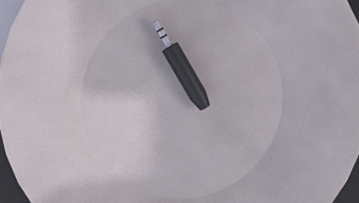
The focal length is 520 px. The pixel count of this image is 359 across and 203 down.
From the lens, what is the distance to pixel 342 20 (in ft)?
0.820

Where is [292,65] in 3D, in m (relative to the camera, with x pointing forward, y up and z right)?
(0.258, 0.017, 0.054)

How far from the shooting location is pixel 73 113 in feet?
0.824

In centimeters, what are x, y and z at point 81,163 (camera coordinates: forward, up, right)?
(25.3, -3.1, -4.9)

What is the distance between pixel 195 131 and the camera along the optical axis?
0.261m

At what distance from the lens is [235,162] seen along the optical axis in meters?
0.266

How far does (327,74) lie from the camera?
25.6 centimetres

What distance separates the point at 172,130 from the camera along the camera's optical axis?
260 mm

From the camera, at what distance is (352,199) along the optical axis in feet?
0.918

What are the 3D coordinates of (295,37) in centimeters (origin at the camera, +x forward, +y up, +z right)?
(25.4, 3.0, 5.4)

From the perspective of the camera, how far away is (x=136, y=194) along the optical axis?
10.29 inches

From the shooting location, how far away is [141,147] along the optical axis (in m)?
0.259
